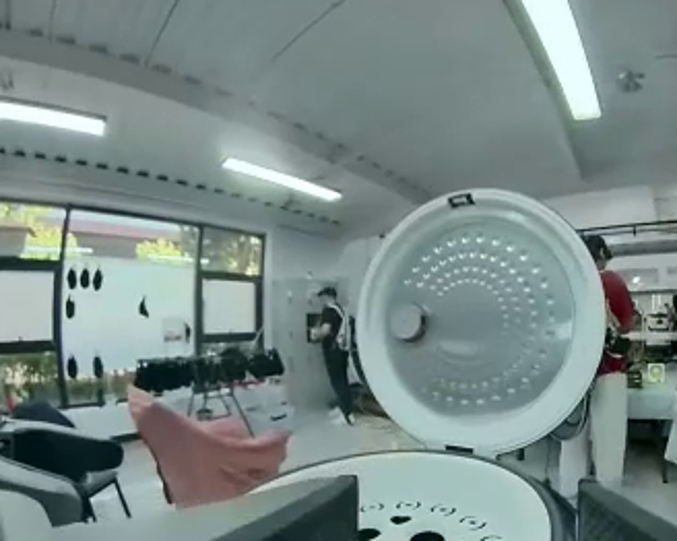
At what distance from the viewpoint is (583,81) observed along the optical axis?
133.5 cm

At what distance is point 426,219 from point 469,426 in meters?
0.223

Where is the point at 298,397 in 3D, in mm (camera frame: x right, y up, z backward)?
(-608, -1662, -4196)

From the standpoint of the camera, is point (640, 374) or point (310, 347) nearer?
point (640, 374)

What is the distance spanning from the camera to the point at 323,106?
8.379ft

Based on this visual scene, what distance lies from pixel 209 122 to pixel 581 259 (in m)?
2.924

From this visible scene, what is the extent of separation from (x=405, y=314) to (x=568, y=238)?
186 mm

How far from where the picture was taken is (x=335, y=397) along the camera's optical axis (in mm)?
4452

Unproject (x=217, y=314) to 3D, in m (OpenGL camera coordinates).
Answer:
(-1.592, -0.534, -4.310)

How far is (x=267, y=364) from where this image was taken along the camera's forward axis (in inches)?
130.14

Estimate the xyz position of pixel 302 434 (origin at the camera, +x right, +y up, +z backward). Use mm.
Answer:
(-486, -1746, -3299)

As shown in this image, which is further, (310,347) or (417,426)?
(310,347)

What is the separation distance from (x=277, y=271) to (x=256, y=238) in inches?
21.30

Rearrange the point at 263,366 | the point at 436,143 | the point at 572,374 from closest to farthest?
the point at 572,374 → the point at 436,143 → the point at 263,366

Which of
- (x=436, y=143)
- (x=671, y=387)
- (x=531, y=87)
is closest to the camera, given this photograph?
(x=671, y=387)

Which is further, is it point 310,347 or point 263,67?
point 310,347

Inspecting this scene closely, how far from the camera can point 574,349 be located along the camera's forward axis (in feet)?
0.671

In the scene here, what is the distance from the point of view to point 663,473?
1027mm

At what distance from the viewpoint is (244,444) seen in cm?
142.4

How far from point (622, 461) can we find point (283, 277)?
166.84 inches

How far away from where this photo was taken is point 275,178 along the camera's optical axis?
3.042 metres

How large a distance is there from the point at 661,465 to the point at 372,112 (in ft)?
11.899

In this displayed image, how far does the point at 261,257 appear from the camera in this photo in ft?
15.585
